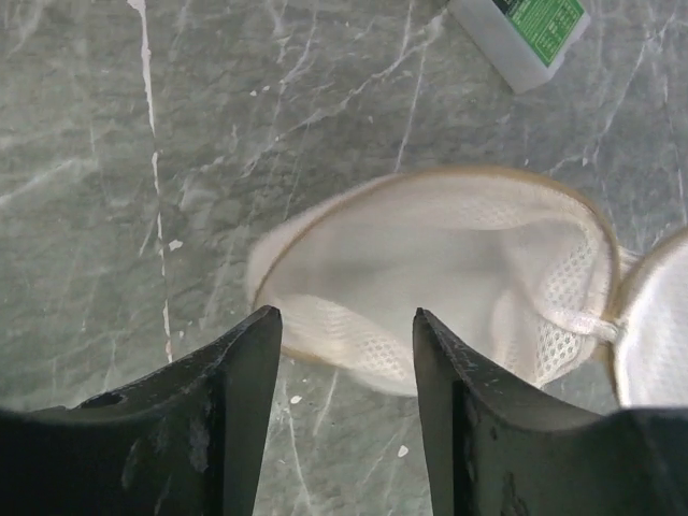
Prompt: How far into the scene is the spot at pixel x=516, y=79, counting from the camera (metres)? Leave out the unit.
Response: 0.410

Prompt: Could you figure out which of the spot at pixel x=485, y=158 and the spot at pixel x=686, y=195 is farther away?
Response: spot at pixel x=686, y=195

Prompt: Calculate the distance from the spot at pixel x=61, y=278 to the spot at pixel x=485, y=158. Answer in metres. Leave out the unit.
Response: 0.341

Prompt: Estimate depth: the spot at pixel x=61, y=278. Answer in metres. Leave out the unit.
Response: 0.294

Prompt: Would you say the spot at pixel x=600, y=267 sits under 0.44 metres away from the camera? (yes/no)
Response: Yes.

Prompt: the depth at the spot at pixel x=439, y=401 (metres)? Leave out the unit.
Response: 0.098

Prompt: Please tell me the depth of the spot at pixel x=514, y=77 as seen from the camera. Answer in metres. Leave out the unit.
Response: 0.411

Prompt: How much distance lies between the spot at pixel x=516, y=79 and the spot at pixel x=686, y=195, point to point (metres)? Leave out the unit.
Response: 0.286

